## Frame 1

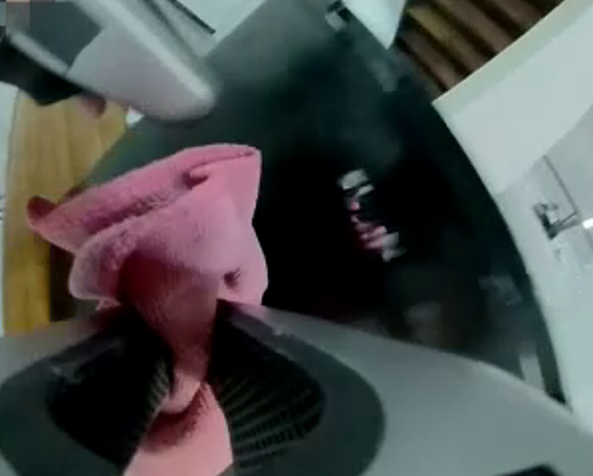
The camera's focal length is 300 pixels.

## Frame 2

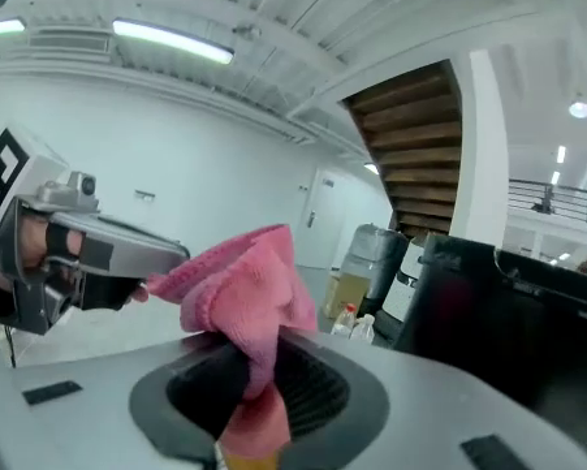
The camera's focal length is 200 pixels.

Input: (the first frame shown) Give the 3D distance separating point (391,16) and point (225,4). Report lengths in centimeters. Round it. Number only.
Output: 266
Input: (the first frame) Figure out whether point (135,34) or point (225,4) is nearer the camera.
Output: point (135,34)
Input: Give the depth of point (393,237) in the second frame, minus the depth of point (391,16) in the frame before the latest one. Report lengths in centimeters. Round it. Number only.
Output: -156
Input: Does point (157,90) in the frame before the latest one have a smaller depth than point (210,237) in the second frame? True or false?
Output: true
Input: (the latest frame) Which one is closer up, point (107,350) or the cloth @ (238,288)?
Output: cloth @ (238,288)
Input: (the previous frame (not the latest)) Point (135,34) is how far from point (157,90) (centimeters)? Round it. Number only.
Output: 2
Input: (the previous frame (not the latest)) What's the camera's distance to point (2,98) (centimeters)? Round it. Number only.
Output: 85
